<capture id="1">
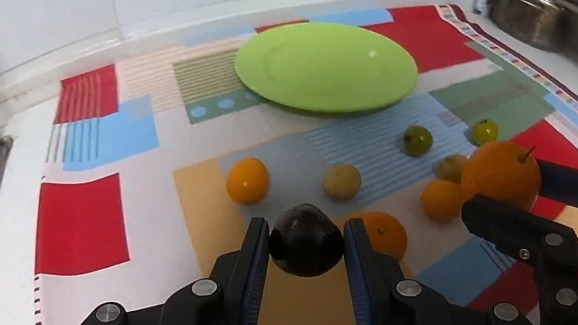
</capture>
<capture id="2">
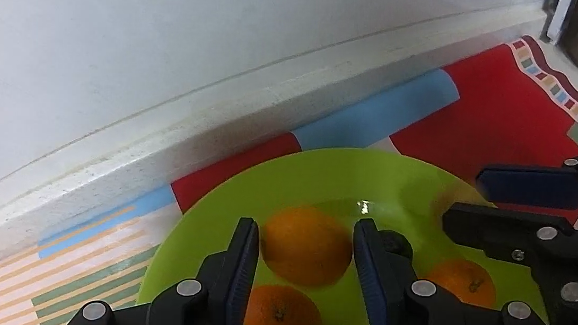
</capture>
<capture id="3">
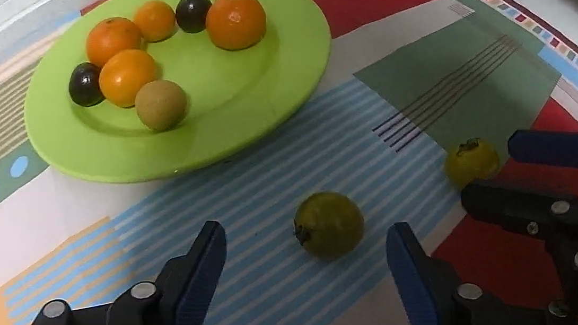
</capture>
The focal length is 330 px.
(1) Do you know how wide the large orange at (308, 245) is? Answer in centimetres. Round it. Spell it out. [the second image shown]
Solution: Three centimetres
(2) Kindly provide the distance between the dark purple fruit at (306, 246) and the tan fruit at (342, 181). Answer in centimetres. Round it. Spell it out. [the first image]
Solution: Thirteen centimetres
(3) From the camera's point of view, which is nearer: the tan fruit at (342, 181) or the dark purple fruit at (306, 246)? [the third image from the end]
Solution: The dark purple fruit
